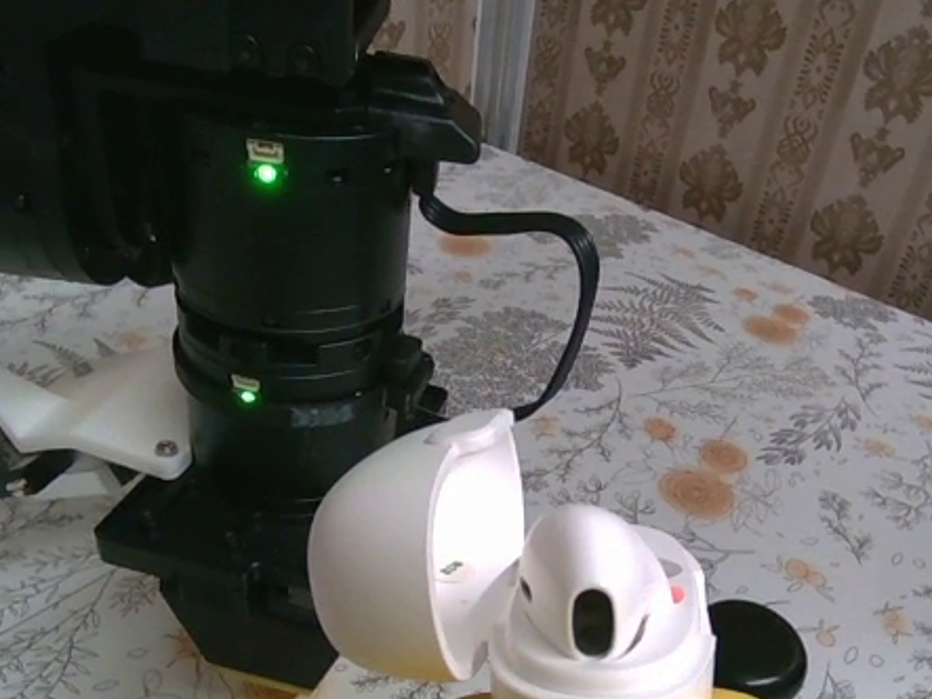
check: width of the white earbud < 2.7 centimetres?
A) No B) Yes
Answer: B) Yes
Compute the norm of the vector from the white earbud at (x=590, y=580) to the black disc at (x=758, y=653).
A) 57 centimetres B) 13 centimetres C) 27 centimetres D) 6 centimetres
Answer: C) 27 centimetres
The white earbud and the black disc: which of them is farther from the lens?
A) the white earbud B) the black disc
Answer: B) the black disc
